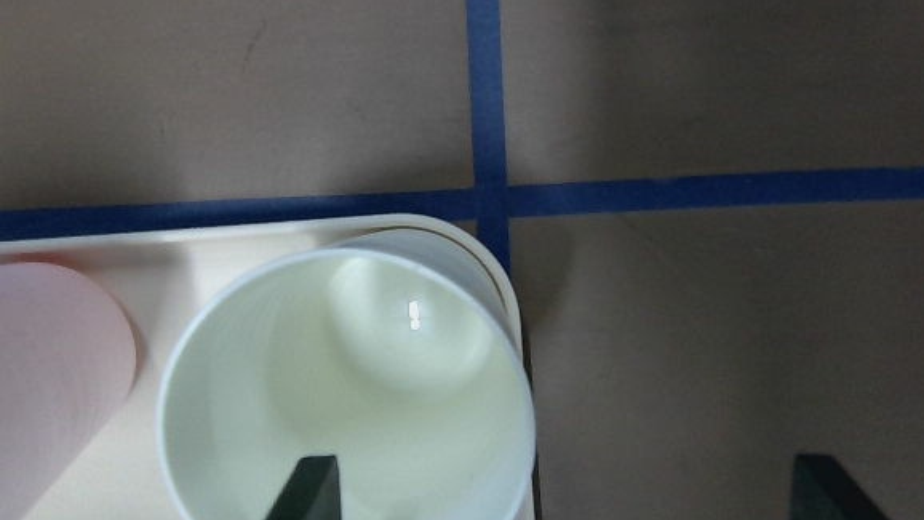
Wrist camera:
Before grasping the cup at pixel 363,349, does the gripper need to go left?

Yes.

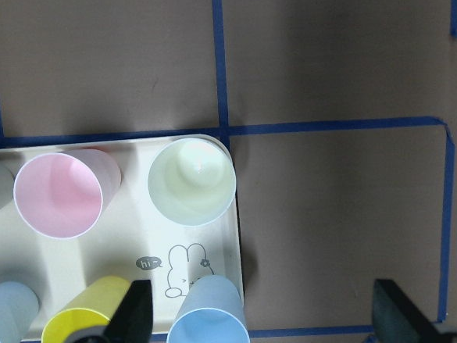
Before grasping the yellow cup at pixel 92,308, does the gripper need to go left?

Yes.

